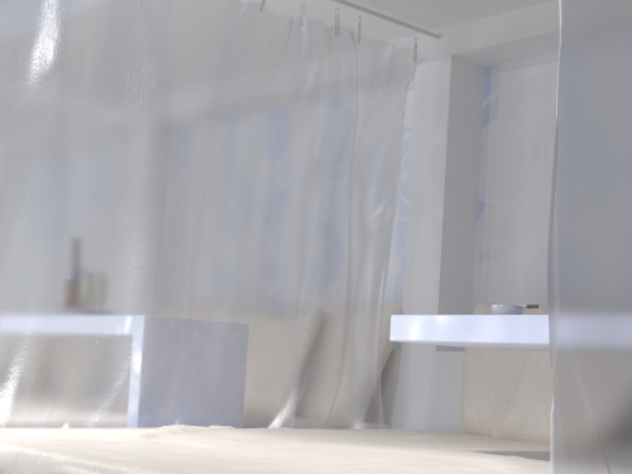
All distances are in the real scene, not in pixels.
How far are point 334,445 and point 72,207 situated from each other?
1127mm

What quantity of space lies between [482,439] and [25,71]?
181 cm

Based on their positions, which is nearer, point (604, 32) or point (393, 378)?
point (604, 32)

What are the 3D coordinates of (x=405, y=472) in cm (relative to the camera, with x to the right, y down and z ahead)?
(17, 46, 215)

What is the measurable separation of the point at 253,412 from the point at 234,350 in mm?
233

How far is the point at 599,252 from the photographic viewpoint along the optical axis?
1566 millimetres

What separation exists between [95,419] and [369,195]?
140 centimetres

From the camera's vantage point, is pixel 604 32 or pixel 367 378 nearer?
pixel 604 32

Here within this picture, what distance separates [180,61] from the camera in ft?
12.2

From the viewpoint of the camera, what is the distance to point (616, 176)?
1587mm

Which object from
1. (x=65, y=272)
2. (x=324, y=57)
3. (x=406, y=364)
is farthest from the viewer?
(x=406, y=364)

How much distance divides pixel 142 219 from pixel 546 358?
139 centimetres

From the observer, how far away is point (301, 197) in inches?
161

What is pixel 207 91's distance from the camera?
388 centimetres

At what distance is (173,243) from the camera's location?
3.70 m

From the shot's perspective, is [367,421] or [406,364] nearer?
[367,421]

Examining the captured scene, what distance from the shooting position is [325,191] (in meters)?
4.11

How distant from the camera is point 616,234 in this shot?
5.21 feet

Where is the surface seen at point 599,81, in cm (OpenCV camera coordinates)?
(40, -22, 157)

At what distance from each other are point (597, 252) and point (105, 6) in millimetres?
2427

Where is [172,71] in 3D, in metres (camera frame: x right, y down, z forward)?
(-0.45, -0.52, 3.69)

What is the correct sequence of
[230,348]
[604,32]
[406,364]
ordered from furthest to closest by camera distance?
[406,364] → [230,348] → [604,32]

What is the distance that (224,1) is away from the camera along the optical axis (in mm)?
3932
